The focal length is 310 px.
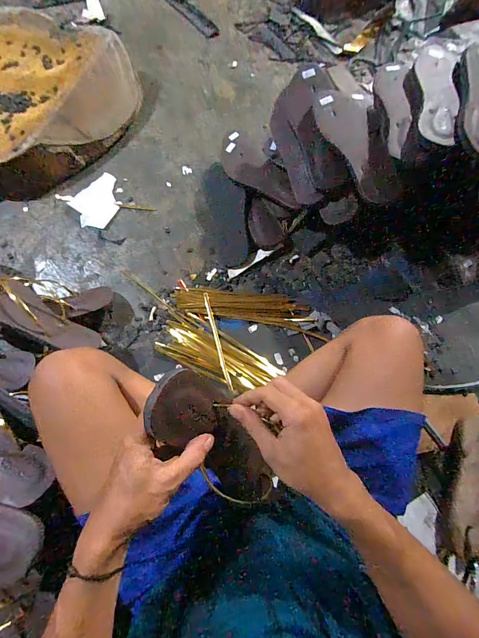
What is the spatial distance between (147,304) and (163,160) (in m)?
0.379

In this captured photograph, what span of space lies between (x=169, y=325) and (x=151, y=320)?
0.041 metres

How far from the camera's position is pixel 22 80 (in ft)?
2.484

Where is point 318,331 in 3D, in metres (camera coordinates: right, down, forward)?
(0.156, 0.025, 0.622)

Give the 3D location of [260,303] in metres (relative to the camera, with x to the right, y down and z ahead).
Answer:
(0.044, -0.033, 0.676)

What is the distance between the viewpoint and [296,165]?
0.633 m

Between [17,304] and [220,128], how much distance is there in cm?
65.9

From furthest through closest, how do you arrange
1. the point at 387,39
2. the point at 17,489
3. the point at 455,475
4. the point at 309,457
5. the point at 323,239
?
the point at 387,39 → the point at 323,239 → the point at 455,475 → the point at 17,489 → the point at 309,457

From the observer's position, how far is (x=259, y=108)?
83.3 centimetres

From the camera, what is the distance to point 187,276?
2.266 feet

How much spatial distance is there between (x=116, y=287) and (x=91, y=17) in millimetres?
836

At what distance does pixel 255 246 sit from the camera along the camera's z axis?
2.289ft

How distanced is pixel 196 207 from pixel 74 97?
34.6 cm

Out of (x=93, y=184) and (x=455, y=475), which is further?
(x=93, y=184)

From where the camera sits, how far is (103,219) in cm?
71.0

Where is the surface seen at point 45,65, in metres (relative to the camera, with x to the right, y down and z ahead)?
(-0.471, -0.618, 0.763)

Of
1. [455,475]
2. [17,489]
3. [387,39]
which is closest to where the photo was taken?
[17,489]

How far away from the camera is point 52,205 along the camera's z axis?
71.8 cm

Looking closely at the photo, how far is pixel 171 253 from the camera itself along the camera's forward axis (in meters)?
0.707

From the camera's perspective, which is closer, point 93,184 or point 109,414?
point 109,414

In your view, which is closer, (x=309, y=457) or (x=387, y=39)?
(x=309, y=457)

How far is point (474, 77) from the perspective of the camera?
0.523 m

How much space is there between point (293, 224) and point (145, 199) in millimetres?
348
